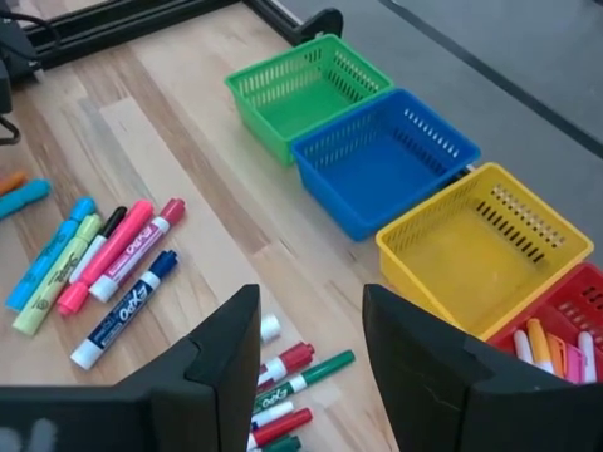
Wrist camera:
Straight-line distance, point (558, 232) to point (64, 339) (inches)? A rough figure will do.
=> Roughly 17 in in a straight line.
i need the depth for point (323, 329)
Give it in inches. A rough figure will do.
=> Around 14 in.
Find the distance between point (593, 286) and the camera. Give it in inches. A rough figure will do.
=> Somewhere near 14 in.
